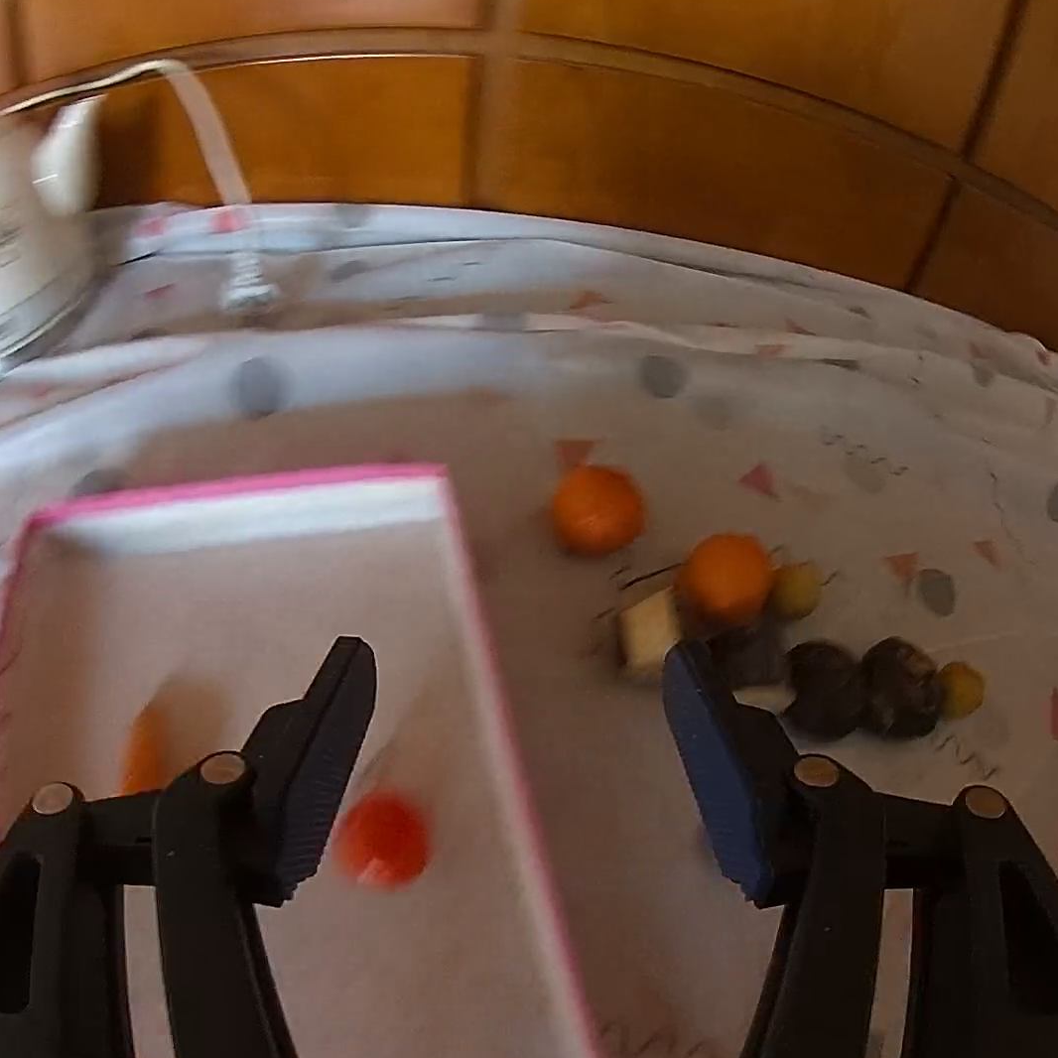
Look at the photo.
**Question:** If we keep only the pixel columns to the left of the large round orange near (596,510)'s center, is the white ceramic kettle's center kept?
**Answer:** yes

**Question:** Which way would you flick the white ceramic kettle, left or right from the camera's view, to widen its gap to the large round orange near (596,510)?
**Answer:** left

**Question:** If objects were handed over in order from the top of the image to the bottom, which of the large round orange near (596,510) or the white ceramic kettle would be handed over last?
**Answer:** the large round orange

